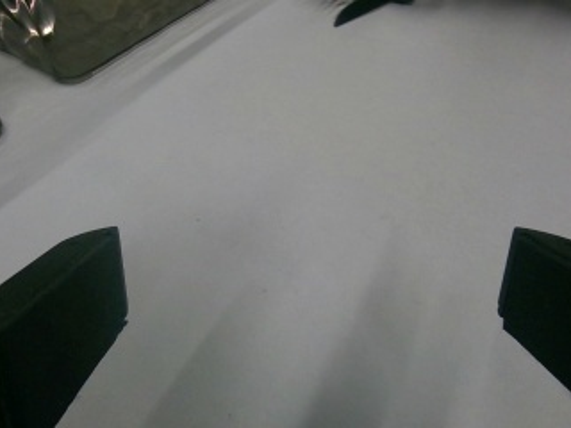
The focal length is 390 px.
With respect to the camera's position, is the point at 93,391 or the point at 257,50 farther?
the point at 257,50

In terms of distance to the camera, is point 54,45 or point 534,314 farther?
point 54,45

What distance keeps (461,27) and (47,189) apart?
29.1 cm

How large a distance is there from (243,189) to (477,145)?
0.421ft

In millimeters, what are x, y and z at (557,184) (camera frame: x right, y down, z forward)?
(136, -15, 195)

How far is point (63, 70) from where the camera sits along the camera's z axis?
0.186 metres

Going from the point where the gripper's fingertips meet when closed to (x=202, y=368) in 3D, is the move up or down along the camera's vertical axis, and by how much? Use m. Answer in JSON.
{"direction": "down", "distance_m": 0.042}

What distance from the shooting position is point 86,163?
16.5 centimetres

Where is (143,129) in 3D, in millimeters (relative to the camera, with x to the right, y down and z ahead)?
(-67, -40, 182)

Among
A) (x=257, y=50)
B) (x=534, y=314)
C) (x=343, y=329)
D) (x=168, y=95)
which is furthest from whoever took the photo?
(x=257, y=50)

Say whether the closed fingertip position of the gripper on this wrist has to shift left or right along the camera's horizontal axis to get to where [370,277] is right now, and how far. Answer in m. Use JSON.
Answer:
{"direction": "right", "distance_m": 0.026}

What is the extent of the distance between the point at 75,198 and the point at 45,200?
0.037ft

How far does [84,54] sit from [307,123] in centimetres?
11.6

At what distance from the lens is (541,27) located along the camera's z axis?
30.0 centimetres

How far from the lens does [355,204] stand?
17.1 centimetres

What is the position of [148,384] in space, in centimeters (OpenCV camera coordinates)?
(-4.2, 5.2, 11.7)

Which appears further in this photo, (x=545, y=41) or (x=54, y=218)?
(x=545, y=41)

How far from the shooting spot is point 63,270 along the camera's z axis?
6.5 centimetres

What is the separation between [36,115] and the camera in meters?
0.178

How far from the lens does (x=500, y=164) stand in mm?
199

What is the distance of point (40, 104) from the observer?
0.183 m

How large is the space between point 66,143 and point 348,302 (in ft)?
0.458

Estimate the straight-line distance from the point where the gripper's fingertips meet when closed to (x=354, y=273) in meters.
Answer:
0.044

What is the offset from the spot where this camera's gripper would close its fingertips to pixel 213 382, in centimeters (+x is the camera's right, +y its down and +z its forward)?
(-3.0, 4.5, 0.6)

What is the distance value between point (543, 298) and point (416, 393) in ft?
0.220

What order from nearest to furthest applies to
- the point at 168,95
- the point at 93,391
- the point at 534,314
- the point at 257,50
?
the point at 534,314
the point at 93,391
the point at 168,95
the point at 257,50

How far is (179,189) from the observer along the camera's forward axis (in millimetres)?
163
